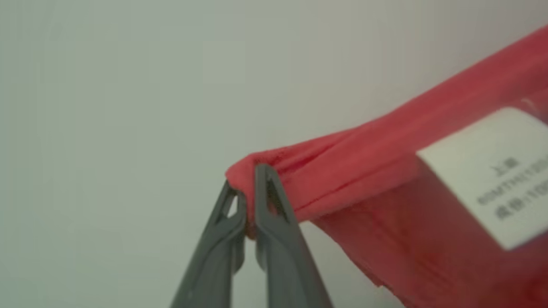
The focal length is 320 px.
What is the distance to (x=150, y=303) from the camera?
1.095 ft

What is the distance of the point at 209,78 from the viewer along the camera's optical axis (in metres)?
0.271

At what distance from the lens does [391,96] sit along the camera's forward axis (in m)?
0.279

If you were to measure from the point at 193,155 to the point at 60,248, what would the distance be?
0.601 ft

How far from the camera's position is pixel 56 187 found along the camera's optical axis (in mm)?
294

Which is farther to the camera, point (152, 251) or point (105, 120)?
point (152, 251)

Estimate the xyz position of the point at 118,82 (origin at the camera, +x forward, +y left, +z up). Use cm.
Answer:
(26.9, 13.5, 6.3)

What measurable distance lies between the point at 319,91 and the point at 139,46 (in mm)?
156

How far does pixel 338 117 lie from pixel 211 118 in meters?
0.111

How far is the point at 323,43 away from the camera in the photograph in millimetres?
265

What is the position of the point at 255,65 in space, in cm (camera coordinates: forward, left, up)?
(26.9, 1.6, 7.4)

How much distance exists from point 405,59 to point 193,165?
0.667ft

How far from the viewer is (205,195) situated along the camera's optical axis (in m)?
0.301

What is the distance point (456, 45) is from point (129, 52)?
26.9cm

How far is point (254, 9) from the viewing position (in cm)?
25.7

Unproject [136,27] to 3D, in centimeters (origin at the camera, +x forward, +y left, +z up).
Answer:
(25.7, 11.3, 10.5)

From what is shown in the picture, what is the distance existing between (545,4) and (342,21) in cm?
16.0

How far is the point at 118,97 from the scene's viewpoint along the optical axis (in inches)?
10.73

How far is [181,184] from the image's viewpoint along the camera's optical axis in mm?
297

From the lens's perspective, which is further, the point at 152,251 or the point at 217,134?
the point at 152,251

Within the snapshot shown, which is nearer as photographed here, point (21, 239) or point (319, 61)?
point (319, 61)
